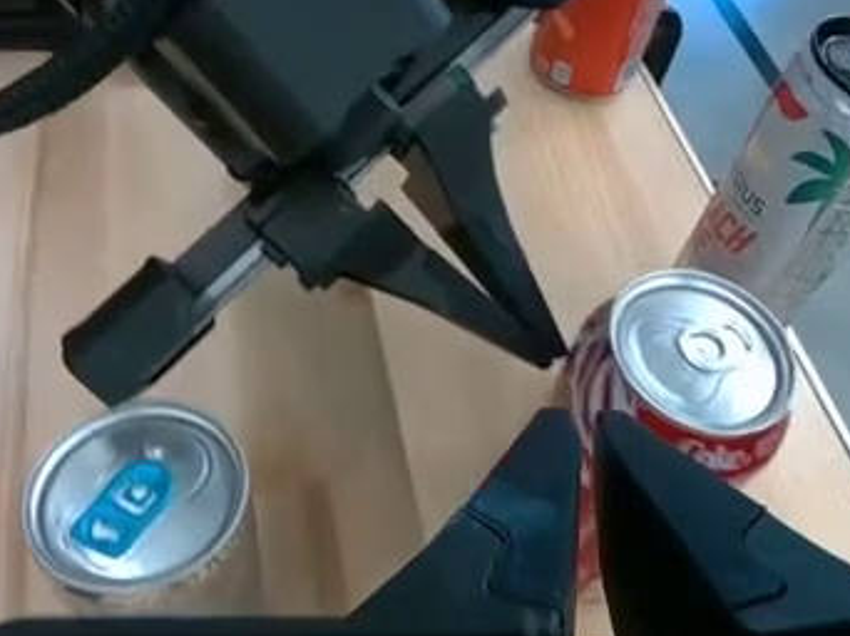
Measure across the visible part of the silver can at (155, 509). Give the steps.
Physical span ≈ 5.3 cm
Opposite edges: (23, 509), (252, 509)
Span in the image = 252 - 23 = 229 px
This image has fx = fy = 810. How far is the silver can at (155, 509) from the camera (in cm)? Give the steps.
Distance from the camera = focal length · physical span / span in the image = 810 · 5.3 / 229 = 18.7 cm
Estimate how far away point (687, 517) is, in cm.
7.4
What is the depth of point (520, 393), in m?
0.346
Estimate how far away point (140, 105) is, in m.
0.462
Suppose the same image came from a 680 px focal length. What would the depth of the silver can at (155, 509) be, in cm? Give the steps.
Distance from the camera = focal length · physical span / span in the image = 680 · 5.3 / 229 = 15.7 cm
